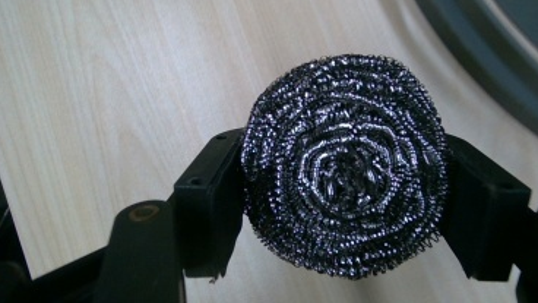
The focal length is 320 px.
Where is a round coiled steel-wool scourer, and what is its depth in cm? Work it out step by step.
Position in the image: (345, 155)
Opposite edges: (243, 166), (445, 166)
Apparent size = 445 − 243 = 202 px
True size ≈ 4.6 cm
Depth = focal length × true size / apparent size = 320 × 4.6 / 202 = 7.3 cm
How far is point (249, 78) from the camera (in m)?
0.164
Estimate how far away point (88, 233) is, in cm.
16.3
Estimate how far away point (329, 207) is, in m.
0.068
